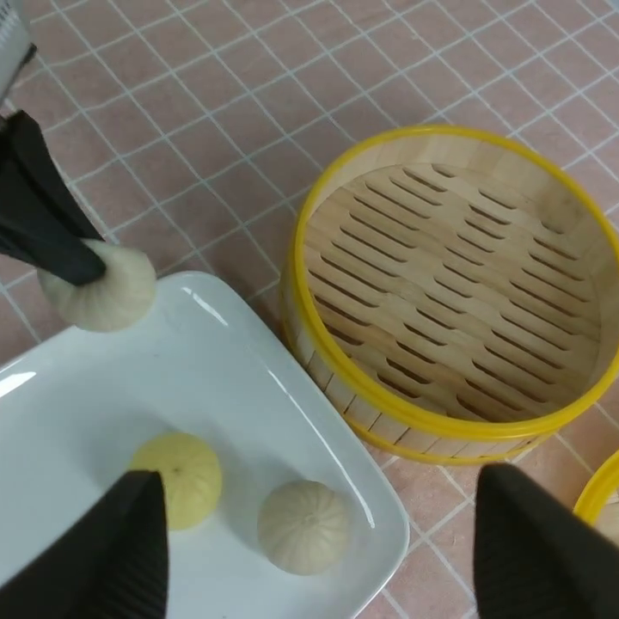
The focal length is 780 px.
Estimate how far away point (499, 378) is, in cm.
51.0
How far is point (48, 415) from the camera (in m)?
0.481
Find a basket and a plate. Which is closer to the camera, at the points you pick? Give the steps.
Basket: at (460, 289), depth ~ 53.6 cm
Plate: at (9, 458), depth ~ 46.7 cm
Depths: 46.7 < 53.6
Answer: plate
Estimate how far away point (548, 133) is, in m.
0.647
